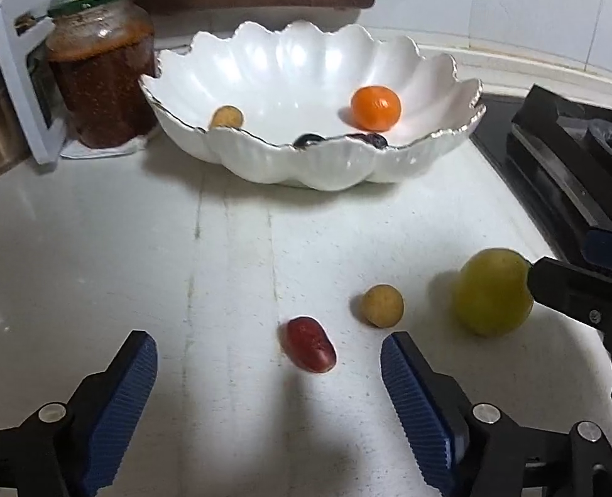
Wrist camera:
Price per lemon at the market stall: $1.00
**Question:** is the table located at (21,286) behind the red grape tomato located at (309,345) depth-wise
(yes/no)
**Answer:** yes

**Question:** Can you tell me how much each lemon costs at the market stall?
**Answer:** $1.00 per lemon

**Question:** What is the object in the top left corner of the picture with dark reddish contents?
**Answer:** It is a glass jar filled with something dark red.

**Question:** At what distance from the camera does pixel (461,22) appear? Reply in plain English.
**Answer:** 41.7 cm or so.

**Question:** Pixel (220,389) is how far from the camera? Reply in plain English.
**Answer:** Looks like 17.7 cm.

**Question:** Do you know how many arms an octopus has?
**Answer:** An octopus has eight arms.

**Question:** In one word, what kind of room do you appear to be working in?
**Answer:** Kitchen

**Question:** From the camera, how far is pixel (535,403)? Reply in plain English.
**Answer:** 17.1 cm from the camera.

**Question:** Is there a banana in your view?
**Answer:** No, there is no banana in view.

